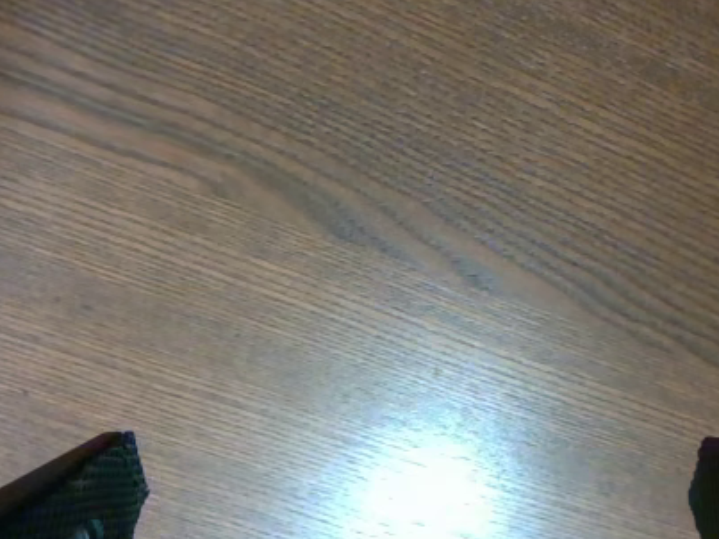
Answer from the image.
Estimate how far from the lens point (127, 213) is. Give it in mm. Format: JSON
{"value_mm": 201}
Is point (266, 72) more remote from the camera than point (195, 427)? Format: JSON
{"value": false}
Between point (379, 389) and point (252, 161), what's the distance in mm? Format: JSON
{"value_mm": 94}
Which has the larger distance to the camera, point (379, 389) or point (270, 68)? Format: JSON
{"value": "point (379, 389)"}
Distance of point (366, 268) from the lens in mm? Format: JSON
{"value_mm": 205}
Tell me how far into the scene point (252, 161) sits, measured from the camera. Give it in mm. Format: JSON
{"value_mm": 195}
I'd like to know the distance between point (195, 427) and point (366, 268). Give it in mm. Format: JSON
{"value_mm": 88}
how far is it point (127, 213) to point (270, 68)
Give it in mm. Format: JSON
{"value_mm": 68}
